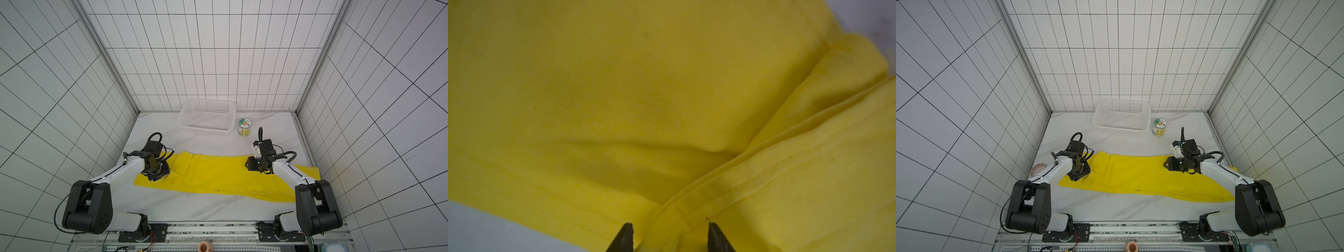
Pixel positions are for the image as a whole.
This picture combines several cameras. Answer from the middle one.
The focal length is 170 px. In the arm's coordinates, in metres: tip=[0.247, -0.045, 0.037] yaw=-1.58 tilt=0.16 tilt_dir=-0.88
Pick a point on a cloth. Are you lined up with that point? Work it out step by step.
Cloth: pixel (601, 90)
Going straight down, the gripper lands at: (656, 202)
Error right in the picture ≈ -0.030 m
Error up in the picture ≈ 0.070 m
Picture right, in the arm's axes = (cos(yaw), sin(yaw)) = (cos(-1.58), sin(-1.58)) = (-0.009, -1.000)
Picture up, in the arm's axes = (-sin(yaw), cos(yaw)) = (1.000, -0.009)
Move = error right × picture right + error up × picture up = -0.030 × (-0.009, -1.000) + 0.070 × (1.000, -0.009) = (0.070, 0.029) m
New position = tip + move = (0.247, -0.045) + (0.070, 0.029) = (0.317, -0.016) m
Distance to move = √(0.070² + 0.029²) = 0.076 m
Lined up (within 0.02 m)? 0.076 ≥ 0.02, so no
